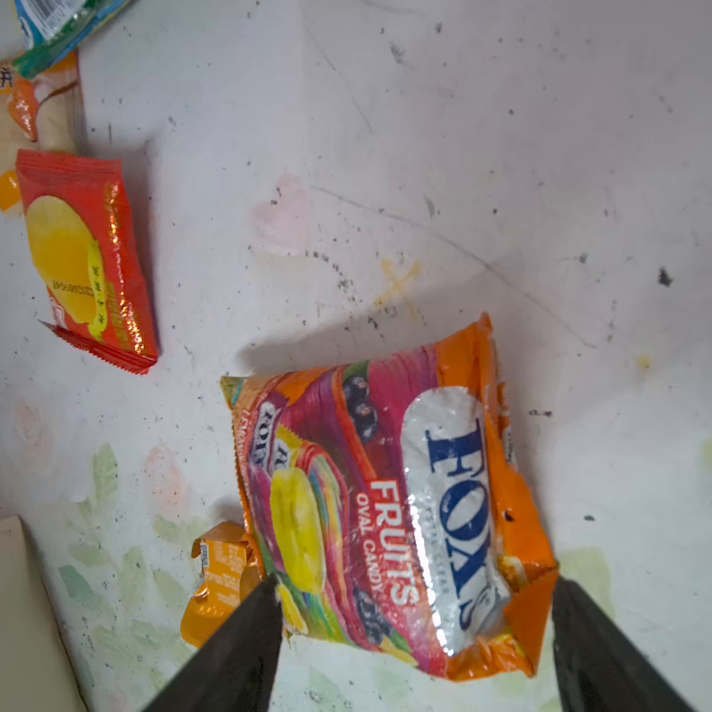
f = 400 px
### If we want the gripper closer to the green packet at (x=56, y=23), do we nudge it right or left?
left

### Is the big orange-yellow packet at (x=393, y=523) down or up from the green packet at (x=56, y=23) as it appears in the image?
down

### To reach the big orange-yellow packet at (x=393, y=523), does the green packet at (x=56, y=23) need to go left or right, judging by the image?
right

